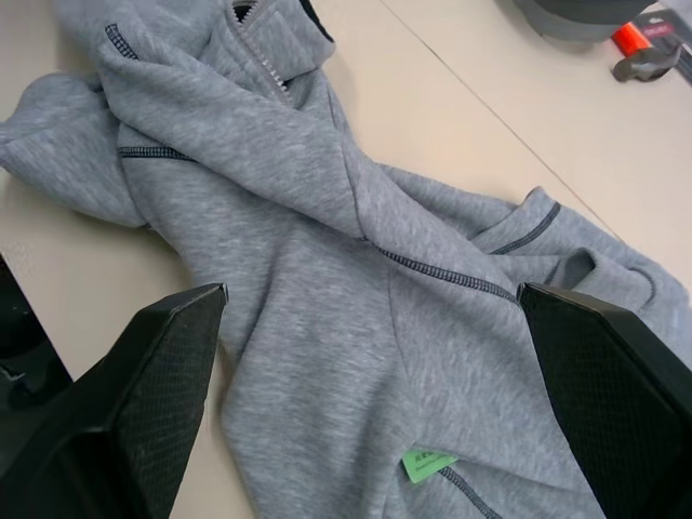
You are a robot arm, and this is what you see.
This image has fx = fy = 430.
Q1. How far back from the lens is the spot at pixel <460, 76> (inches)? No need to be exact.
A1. 16in

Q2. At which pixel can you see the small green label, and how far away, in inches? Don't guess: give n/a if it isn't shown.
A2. <428, 465>, 9in

